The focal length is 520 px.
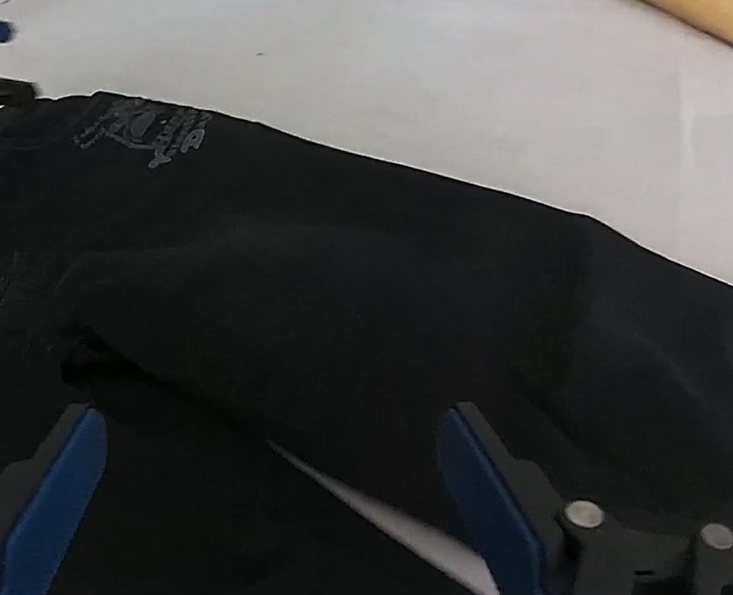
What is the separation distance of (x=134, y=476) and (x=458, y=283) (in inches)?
6.49

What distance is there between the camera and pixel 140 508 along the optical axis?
169mm

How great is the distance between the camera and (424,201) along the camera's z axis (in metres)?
0.28

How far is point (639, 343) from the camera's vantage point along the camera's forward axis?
0.727 ft

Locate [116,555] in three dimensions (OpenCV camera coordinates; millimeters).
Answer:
(-85, 97, 157)

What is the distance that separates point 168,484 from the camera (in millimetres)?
177

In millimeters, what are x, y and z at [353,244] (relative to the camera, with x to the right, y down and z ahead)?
(-6, -26, 256)

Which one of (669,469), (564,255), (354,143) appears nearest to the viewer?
(669,469)

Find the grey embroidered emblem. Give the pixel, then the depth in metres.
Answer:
[143, 134], 0.295 metres

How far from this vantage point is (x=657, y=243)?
0.30 metres

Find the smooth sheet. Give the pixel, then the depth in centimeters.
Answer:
(437,63), 45.0 centimeters

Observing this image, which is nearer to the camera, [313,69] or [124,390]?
[124,390]

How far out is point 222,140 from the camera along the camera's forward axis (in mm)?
297

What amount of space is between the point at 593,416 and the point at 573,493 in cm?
3.5

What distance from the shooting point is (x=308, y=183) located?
0.28 metres

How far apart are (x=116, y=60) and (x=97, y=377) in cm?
43.4

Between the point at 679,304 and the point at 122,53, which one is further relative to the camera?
the point at 122,53

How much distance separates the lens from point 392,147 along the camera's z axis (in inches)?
14.22

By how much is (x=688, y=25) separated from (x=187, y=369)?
2.684 feet

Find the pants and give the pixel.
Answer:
(353, 292)
